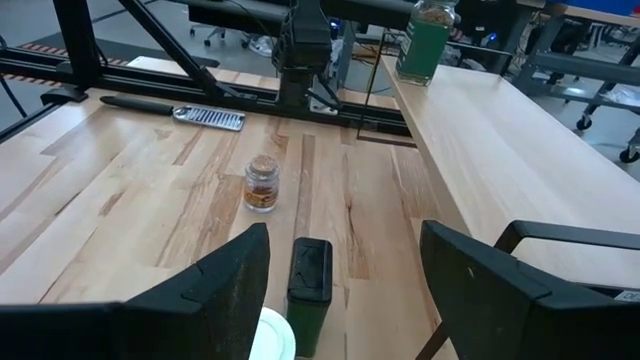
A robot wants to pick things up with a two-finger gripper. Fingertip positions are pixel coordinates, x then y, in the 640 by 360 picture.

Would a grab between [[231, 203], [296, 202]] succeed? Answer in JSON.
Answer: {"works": false, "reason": "misses"}

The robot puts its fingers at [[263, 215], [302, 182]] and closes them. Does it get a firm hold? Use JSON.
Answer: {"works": false, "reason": "misses"}

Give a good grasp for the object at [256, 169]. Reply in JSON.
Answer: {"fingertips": [[235, 183], [287, 186]]}

